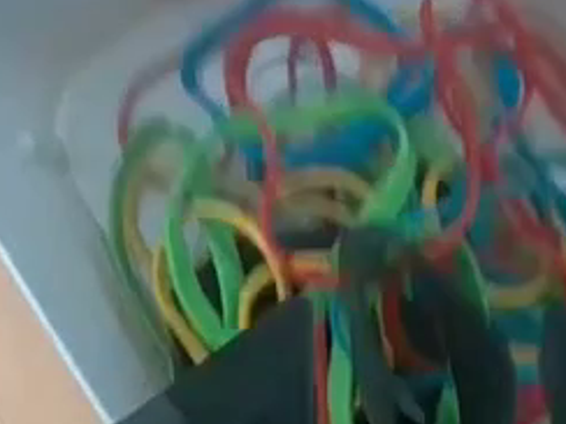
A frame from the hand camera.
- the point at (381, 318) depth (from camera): 15 centimetres
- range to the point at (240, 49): 20 centimetres
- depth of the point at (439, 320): 14 centimetres
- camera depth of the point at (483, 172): 16 centimetres
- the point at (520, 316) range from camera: 16 centimetres
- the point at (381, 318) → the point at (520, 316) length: 4 centimetres
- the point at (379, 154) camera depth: 16 centimetres
